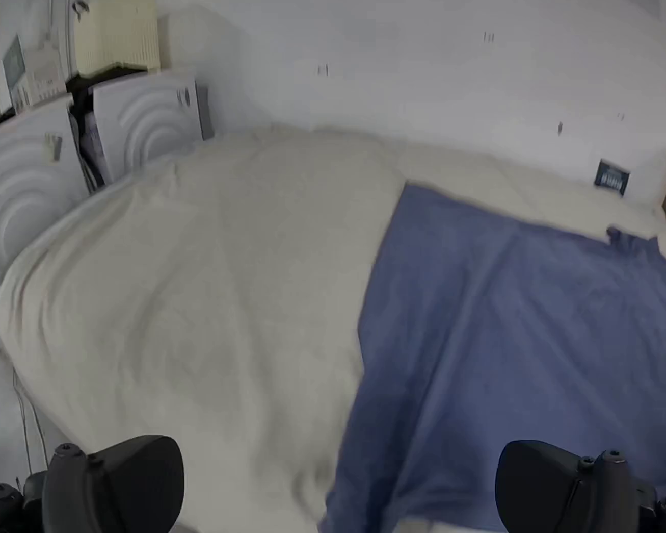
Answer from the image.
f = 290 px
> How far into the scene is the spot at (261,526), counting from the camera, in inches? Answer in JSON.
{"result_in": 5.1}
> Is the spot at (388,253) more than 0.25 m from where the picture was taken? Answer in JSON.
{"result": true}
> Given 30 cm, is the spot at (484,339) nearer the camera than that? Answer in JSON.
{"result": true}
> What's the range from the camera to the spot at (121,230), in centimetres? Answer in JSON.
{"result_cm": 44.6}
